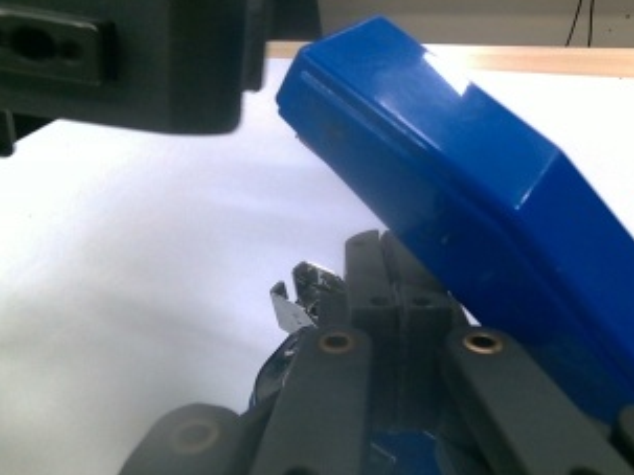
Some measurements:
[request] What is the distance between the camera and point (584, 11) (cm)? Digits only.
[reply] 111
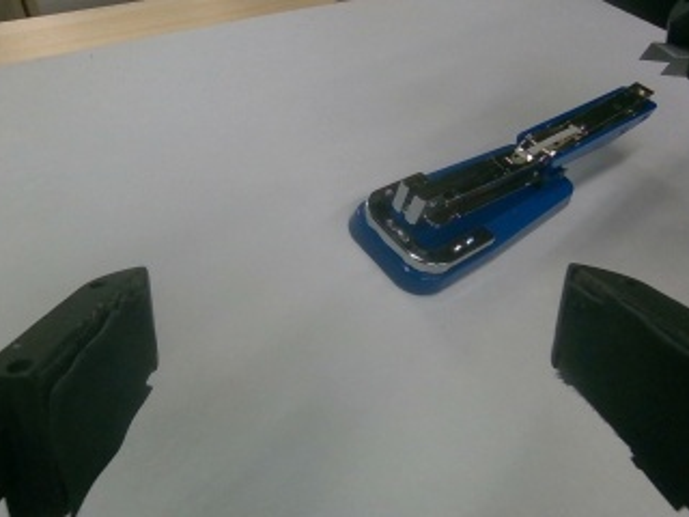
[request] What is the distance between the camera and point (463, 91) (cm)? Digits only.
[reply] 34
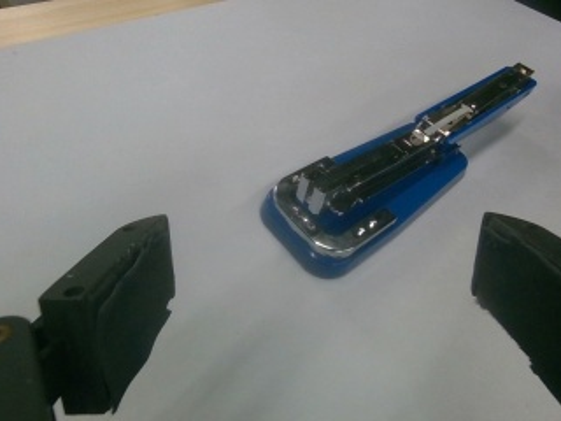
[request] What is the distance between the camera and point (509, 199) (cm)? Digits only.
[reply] 24
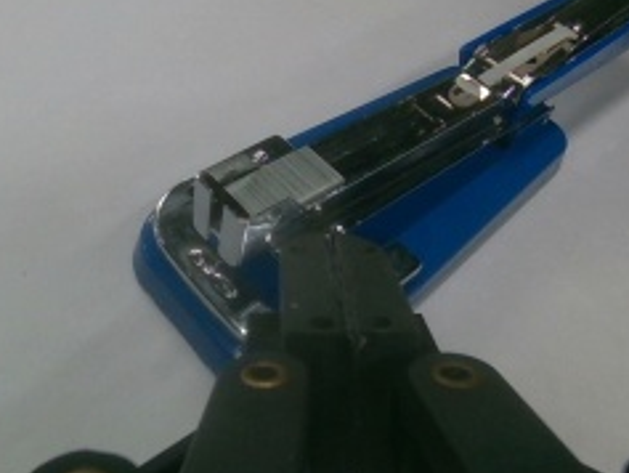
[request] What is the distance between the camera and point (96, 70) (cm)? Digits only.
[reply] 18
